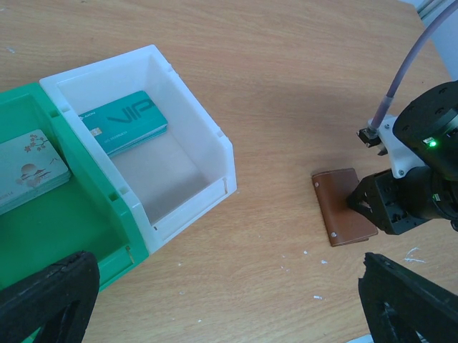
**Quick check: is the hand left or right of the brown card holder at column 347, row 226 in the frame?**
left

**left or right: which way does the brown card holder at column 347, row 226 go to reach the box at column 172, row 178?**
left

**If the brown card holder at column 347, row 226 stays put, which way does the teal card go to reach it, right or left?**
right

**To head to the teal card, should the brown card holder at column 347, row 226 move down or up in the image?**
up

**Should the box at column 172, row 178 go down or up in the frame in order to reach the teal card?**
up

